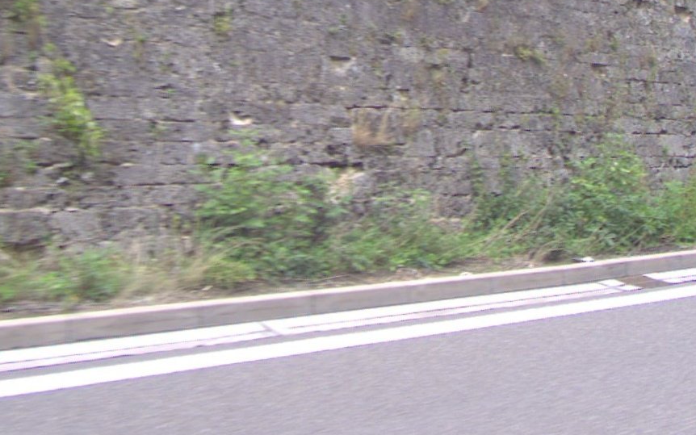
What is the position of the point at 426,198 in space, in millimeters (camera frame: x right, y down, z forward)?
(853, -206, 8727)

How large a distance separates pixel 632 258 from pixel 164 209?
206 inches

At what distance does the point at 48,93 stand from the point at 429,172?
4.15 m

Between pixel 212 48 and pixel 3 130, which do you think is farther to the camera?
pixel 212 48

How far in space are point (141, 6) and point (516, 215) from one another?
4625 mm

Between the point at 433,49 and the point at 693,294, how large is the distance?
372cm

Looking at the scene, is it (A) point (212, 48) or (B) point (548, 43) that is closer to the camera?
(A) point (212, 48)

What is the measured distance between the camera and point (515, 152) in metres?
9.75

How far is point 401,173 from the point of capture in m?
8.73

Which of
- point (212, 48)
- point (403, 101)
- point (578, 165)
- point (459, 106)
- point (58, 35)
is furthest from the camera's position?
point (578, 165)

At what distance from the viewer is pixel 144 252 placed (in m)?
6.91

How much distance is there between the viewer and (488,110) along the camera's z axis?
963 centimetres

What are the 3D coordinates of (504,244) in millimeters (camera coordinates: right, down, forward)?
(1676, 268, 8731)

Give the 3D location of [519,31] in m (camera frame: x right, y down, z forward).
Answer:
(2.19, -2.29, 10.07)

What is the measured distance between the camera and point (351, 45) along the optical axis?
8.60m

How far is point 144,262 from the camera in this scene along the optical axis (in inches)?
274

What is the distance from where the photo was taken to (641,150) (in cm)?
1116

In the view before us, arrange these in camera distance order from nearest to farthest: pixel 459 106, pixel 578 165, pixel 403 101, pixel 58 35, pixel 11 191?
pixel 11 191, pixel 58 35, pixel 403 101, pixel 459 106, pixel 578 165

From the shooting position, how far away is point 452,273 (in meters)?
7.60

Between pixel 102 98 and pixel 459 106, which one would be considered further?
pixel 459 106

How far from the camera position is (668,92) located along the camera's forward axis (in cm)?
1173

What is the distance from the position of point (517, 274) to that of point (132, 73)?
418cm

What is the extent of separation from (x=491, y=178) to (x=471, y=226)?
0.76 metres
